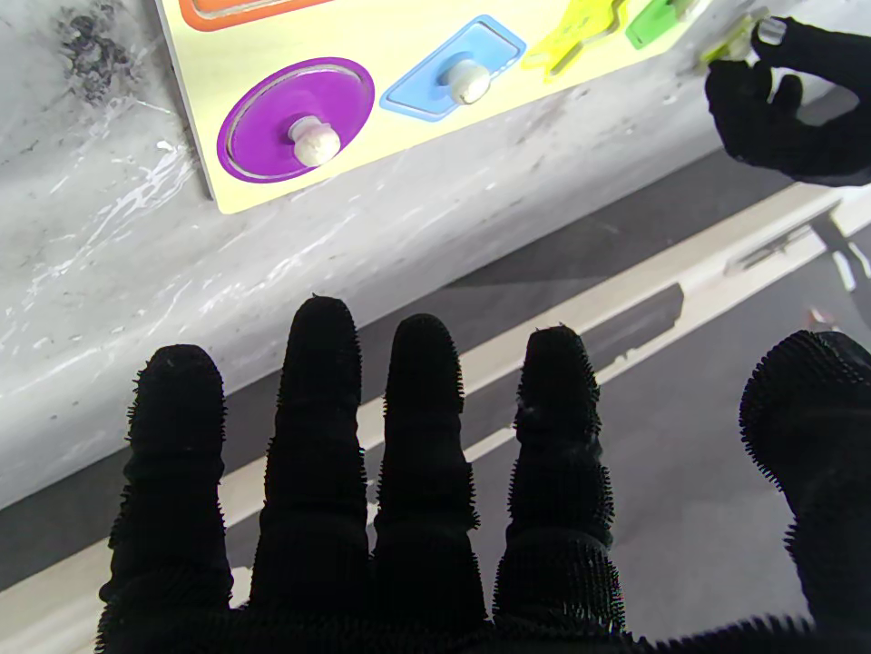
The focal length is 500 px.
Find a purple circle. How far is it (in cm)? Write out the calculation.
Position in the image: (324, 87)
Edges: (223, 167), (368, 72)
Span in pixels = √((368 − 223)² + (167 − 72)²) = 173 px
Physical span ≈ 4.9 cm
Distance from the camera = focal length × physical span ÷ span in pixels = 500 × 4.9 ÷ 173 = 14.2 cm
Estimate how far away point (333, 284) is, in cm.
32.3
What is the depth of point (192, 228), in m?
0.173
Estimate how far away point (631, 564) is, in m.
0.532
